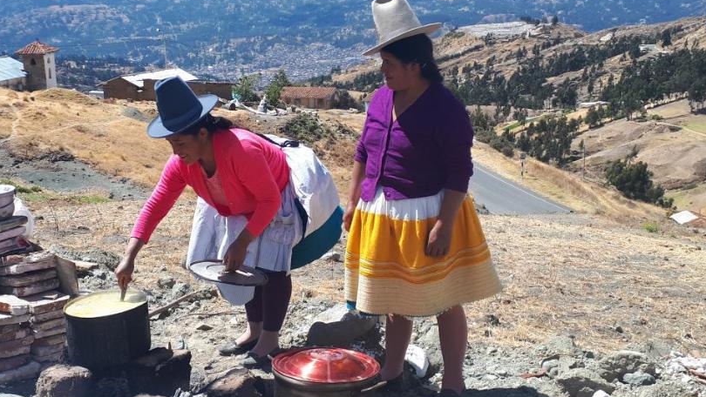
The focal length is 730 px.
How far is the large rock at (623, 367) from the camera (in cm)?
418.0
